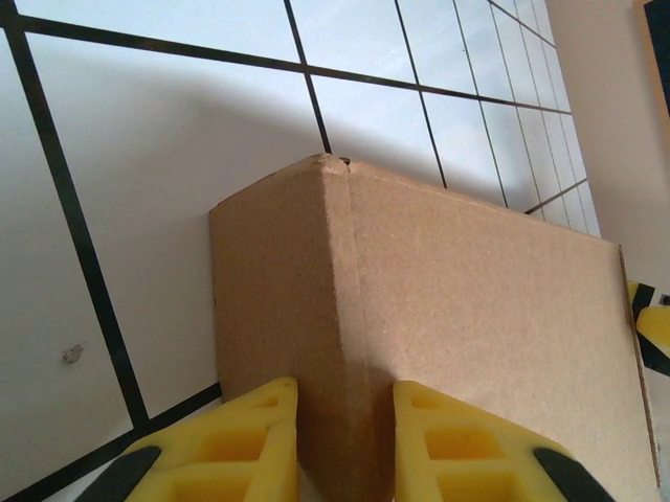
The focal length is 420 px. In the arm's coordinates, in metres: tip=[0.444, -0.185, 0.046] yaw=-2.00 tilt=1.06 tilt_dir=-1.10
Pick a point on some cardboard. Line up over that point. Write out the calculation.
Cardboard: at (363, 277)
Going straight down, the gripper lands at: (339, 404)
Offset right in the image: about -0.005 m (as if seen from straight overhead; perspective puts the point's pixel right of the landing spot)
Offset up in the image: about 0.026 m
Image right, in the arm's axes = (cos(yaw), sin(yaw)) = (cos(-2.00), sin(-2.00)) = (-0.416, -0.909)
Image up, in the arm's axes = (-sin(yaw), cos(yaw)) = (0.909, -0.416)
Move = offset right * image right + offset up * image up = -0.005 * (-0.416, -0.909) + 0.026 * (0.909, -0.416) = (0.026, -0.006) m
Goal = tip + move = (0.444, -0.185) + (0.026, -0.006) = (0.470, -0.191) m
Distance to move = sqrt(0.026^2 + (-0.006)^2) = 0.027 m
Already lined up (within 0.02 m)? 0.027 >= 0.02, so no
